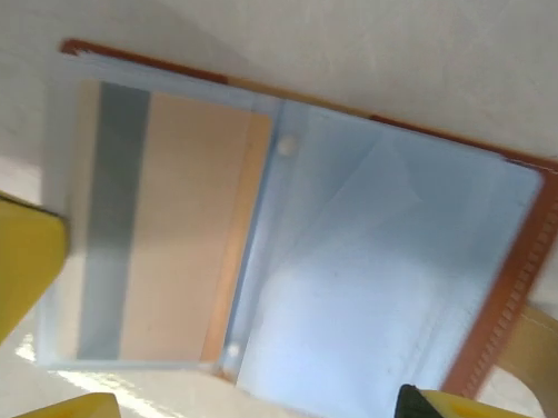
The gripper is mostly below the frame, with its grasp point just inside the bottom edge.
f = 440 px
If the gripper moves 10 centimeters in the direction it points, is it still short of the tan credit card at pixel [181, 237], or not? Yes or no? no
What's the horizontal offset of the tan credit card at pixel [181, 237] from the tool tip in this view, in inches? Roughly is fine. About 1 inch to the left.
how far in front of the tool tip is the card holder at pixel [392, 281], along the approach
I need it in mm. About 43 millimeters along the axis.
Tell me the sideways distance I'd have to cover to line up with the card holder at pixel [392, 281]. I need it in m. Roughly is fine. Something like 0.04 meters to the right.
